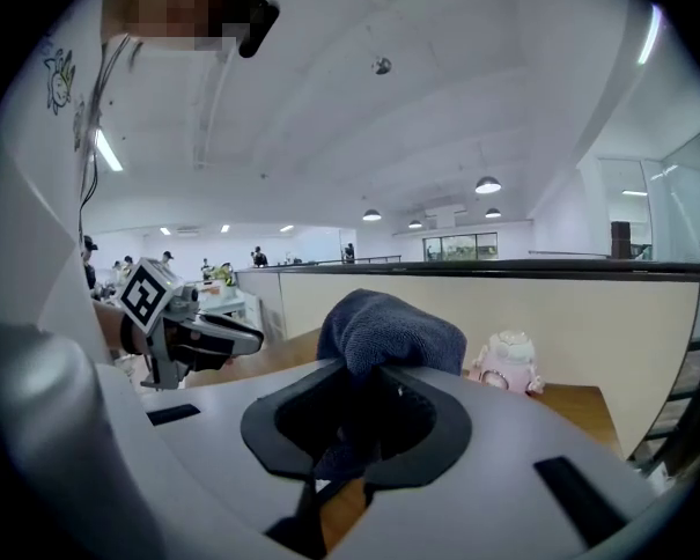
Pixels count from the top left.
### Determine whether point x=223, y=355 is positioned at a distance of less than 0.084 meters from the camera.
No.

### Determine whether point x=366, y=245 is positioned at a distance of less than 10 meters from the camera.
Yes.

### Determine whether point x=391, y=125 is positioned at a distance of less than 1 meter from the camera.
No.

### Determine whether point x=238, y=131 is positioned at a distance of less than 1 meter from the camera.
No.

